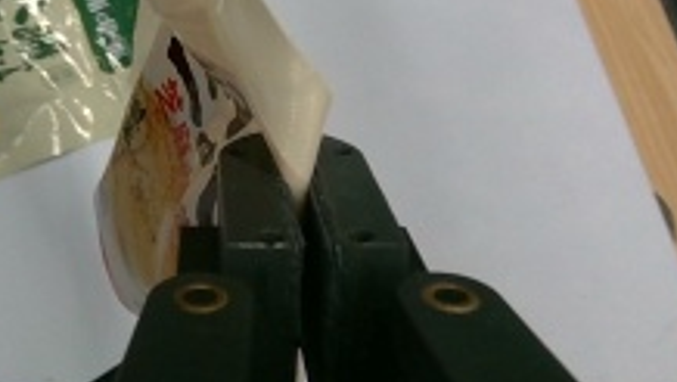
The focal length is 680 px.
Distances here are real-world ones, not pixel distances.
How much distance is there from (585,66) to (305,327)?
38.2 cm

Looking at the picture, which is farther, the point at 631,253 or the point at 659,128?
the point at 659,128

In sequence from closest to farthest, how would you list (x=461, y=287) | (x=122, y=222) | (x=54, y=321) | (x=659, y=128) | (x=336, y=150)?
(x=461, y=287) → (x=336, y=150) → (x=122, y=222) → (x=54, y=321) → (x=659, y=128)

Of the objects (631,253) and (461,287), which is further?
(631,253)

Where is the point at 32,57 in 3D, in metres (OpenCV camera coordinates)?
(-0.140, -0.061, 0.289)

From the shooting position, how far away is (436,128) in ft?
1.235

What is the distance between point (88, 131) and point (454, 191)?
0.193m

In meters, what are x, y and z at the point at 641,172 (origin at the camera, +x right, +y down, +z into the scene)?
(0.173, -0.012, 0.427)

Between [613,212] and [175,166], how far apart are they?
342 millimetres

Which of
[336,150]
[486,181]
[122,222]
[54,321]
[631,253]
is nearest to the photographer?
[336,150]

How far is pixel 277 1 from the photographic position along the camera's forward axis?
0.352m

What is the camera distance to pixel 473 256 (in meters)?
0.372

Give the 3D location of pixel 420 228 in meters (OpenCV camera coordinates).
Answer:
(0.040, 0.019, 0.362)

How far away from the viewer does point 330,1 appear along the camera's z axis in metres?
0.365

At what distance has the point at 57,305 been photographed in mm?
284

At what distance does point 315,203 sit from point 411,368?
27mm

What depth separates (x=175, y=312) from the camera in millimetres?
66

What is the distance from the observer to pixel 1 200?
0.281 meters

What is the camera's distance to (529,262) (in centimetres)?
38.5

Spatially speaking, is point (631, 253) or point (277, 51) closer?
point (277, 51)

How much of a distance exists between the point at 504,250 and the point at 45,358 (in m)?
0.238

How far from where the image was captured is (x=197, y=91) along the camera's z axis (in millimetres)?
107

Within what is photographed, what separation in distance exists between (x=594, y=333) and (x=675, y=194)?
0.411 feet
